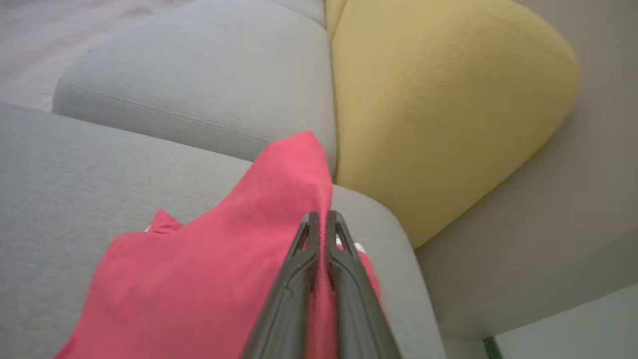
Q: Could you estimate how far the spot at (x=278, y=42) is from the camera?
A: 0.862 metres.
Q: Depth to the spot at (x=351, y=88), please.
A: 0.613 metres.
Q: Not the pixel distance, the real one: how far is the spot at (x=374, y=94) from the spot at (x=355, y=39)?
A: 0.392 metres.
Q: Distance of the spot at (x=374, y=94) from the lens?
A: 0.466 metres.
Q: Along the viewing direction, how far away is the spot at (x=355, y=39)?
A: 0.735 metres.
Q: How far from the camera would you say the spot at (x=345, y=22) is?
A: 0.993 metres.
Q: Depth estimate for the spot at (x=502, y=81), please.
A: 0.350 metres.
